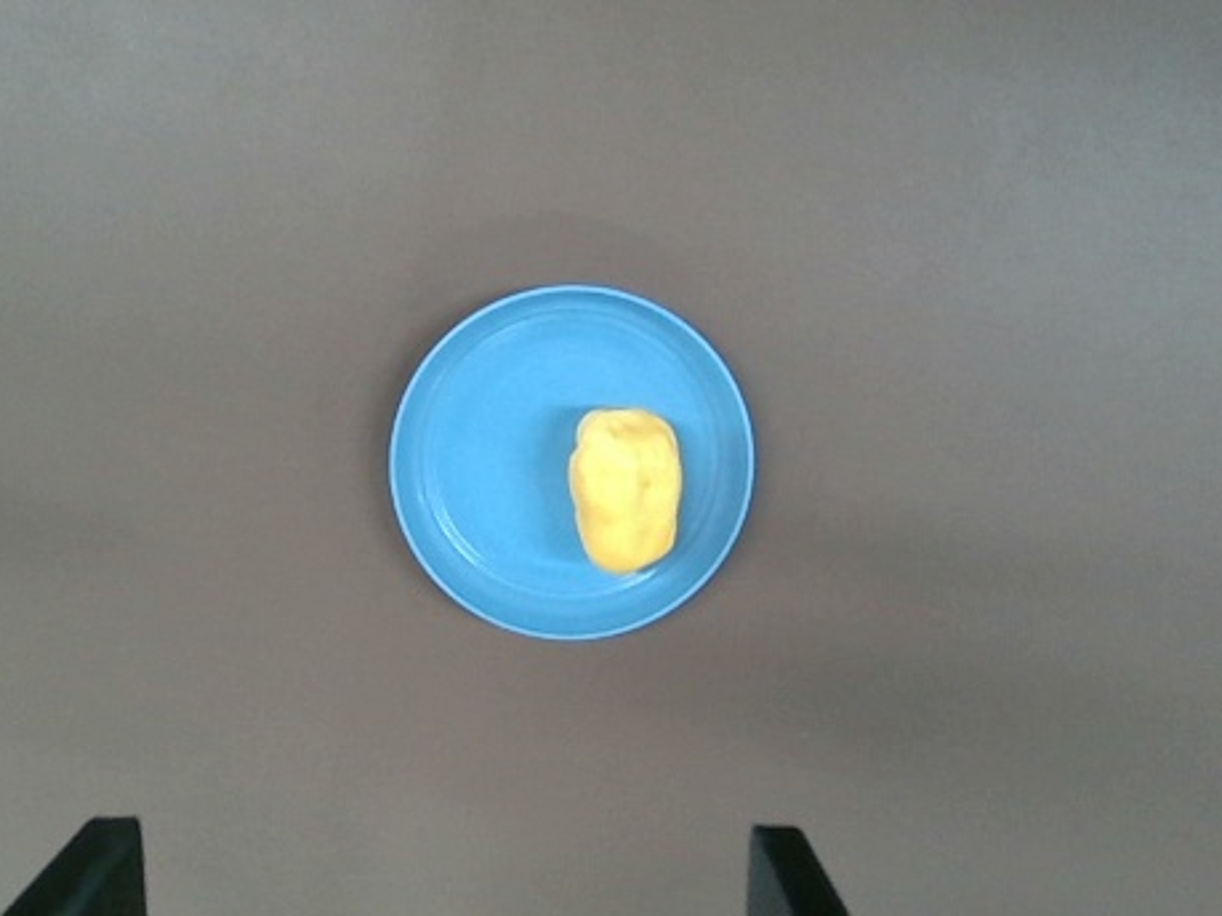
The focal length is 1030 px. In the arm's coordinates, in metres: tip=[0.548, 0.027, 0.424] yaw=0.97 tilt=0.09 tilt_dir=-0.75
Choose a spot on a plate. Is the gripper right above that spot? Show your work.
Plate: at (480, 454)
Going straight down, the gripper lands at: (506, 425)
Error right in the picture ≈ -0.014 m
Error up in the picture ≈ -0.015 m
Picture right, in the arm's axes = (cos(yaw), sin(yaw)) = (cos(0.97), sin(0.97)) = (0.565, 0.825)
Picture up, in the arm's axes = (-sin(yaw), cos(yaw)) = (-0.825, 0.565)
Move = error right * picture right + error up * picture up = -0.014 * (0.565, 0.825) + (-0.015) * (-0.825, 0.565) = (0.004, -0.020) m
Target = tip + move = (0.548, 0.027) + (0.004, -0.020) = (0.552, 0.007) m
Length of the move = sqrt(0.004^2 + (-0.020)^2) = 0.02040 m
Lined up (within 0.02 m)? 0.02040 >= 0.02, so no
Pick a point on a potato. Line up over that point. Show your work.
Potato: at (626, 485)
Going straight down, the gripper lands at: (506, 425)
Error right in the picture ≈ 0.063 m
Error up in the picture ≈ -0.023 m
Picture right, in the arm's axes = (cos(yaw), sin(yaw)) = (cos(0.97), sin(0.97)) = (0.565, 0.825)
Picture up, in the arm's axes = (-sin(yaw), cos(yaw)) = (-0.825, 0.565)
Move = error right * picture right + error up * picture up = 0.063 * (0.565, 0.825) + (-0.023) * (-0.825, 0.565) = (0.055, 0.039) m
Target = tip + move = (0.548, 0.027) + (0.055, 0.039) = (0.603, 0.066) m
Length of the move = sqrt(0.055^2 + 0.039^2) = 0.067 m
Lined up already (within 0.02 m)? 0.067 >= 0.02, so no
